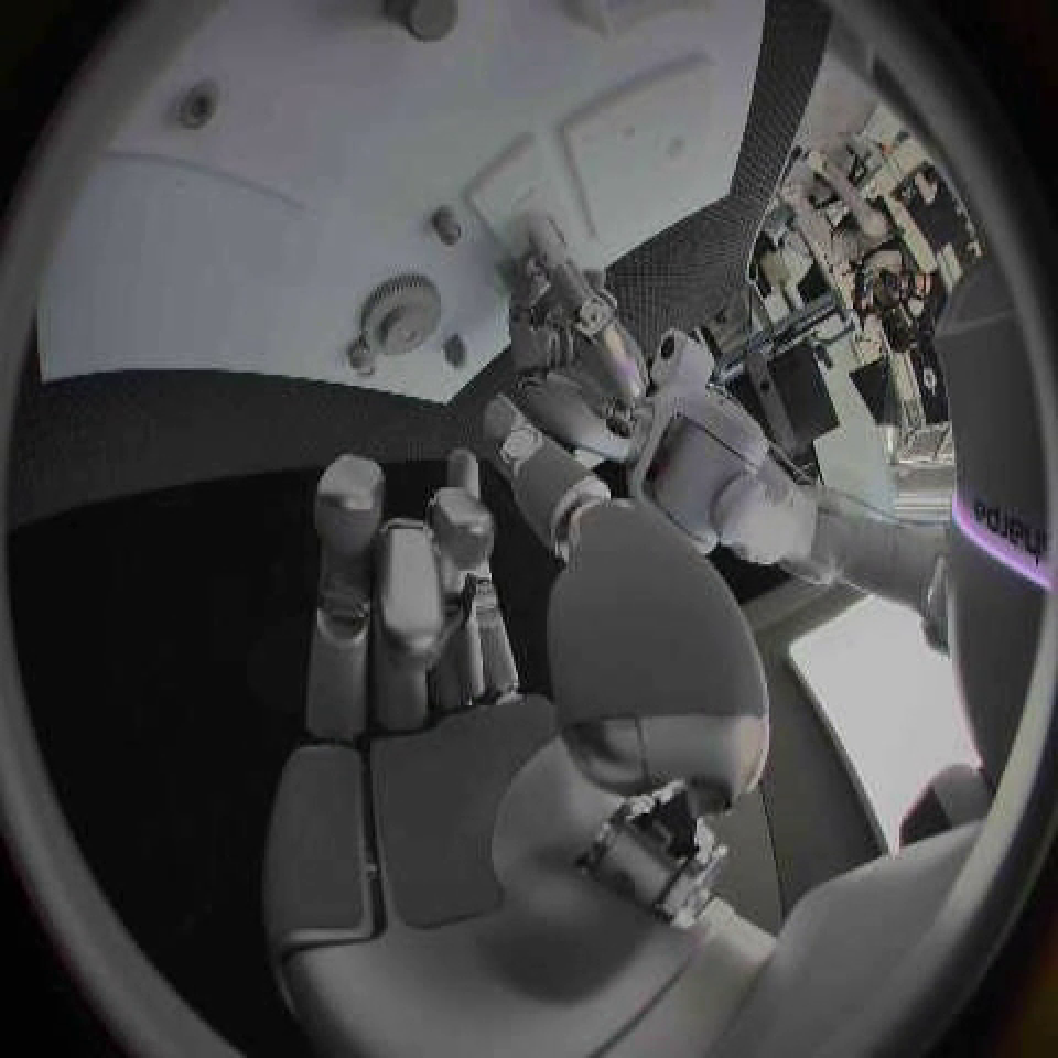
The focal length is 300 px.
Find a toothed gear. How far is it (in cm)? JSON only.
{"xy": [402, 314], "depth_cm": 17.3}
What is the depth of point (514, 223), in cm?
16.1
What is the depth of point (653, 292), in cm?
34.2
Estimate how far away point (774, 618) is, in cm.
189.2
